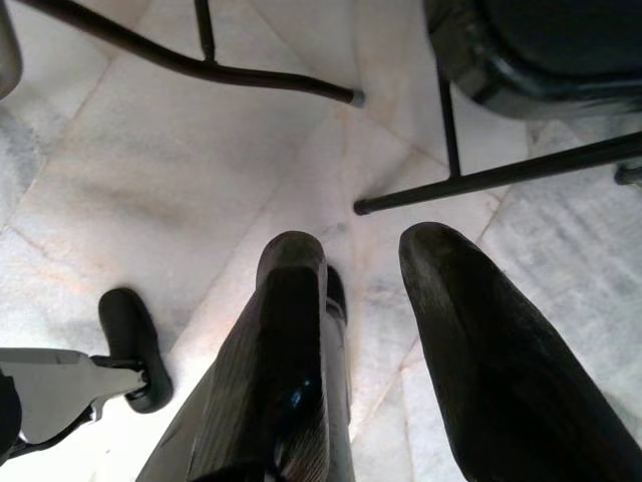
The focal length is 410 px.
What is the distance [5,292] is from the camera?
0.629 m

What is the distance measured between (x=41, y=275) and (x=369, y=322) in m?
0.520

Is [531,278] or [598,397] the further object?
[531,278]

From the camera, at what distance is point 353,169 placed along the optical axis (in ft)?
2.097

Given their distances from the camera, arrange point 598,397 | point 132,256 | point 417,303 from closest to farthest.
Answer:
point 598,397 < point 417,303 < point 132,256

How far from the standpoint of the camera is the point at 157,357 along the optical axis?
61.7 cm

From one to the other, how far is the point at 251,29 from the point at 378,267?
428 millimetres

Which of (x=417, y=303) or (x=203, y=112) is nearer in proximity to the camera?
(x=417, y=303)

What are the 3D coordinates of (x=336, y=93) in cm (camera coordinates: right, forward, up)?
(2.1, 59.6, 21.4)

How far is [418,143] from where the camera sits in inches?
25.25

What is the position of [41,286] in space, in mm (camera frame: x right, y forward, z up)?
(-439, 627, -74)

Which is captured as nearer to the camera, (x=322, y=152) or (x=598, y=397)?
(x=598, y=397)

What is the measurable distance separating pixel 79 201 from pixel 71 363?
0.851 feet

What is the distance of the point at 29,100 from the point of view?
0.631 meters

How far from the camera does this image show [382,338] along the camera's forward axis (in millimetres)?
650

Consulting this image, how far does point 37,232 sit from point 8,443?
38.2 centimetres

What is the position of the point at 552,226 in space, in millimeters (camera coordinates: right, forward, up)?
(380, 668, 21)

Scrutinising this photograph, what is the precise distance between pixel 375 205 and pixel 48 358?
18.06 inches

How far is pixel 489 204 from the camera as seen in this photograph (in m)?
0.660

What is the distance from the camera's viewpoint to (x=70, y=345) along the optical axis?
62.3 centimetres

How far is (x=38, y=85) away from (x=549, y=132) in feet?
2.705

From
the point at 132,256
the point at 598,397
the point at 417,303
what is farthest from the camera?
the point at 132,256

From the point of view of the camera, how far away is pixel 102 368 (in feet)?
1.786
